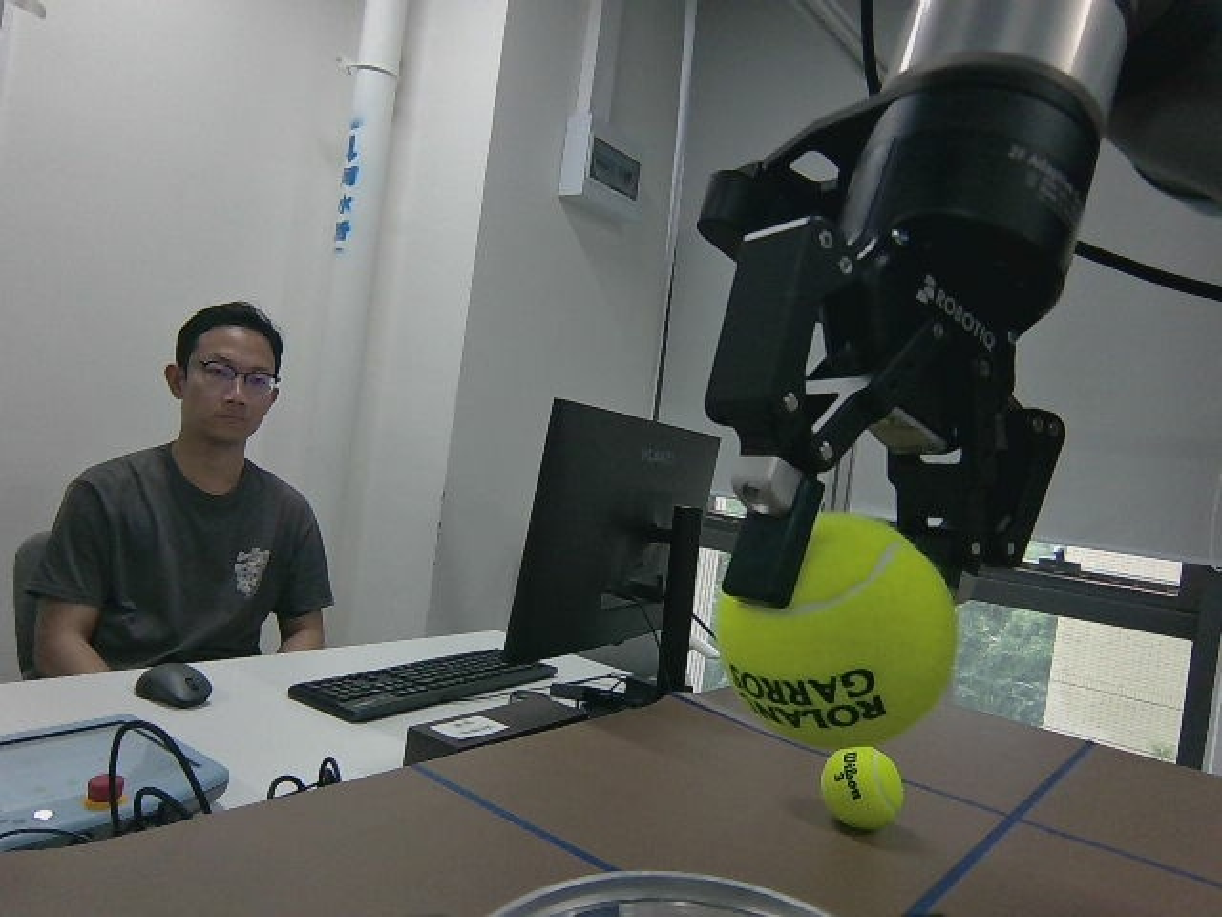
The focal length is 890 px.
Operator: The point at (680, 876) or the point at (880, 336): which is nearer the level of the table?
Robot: the point at (680, 876)
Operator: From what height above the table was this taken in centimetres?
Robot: 28.6 centimeters
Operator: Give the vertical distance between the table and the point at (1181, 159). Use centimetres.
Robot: 43.4 centimeters
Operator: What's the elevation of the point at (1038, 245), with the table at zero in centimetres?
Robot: 36.2 centimeters
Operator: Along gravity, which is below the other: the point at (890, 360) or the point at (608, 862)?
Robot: the point at (608, 862)
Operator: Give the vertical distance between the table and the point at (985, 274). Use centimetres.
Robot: 35.6 centimeters
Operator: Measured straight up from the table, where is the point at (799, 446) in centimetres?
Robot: 29.5 centimeters
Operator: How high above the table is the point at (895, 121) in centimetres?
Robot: 40.2 centimeters
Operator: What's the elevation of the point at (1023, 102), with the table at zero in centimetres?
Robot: 40.5 centimeters
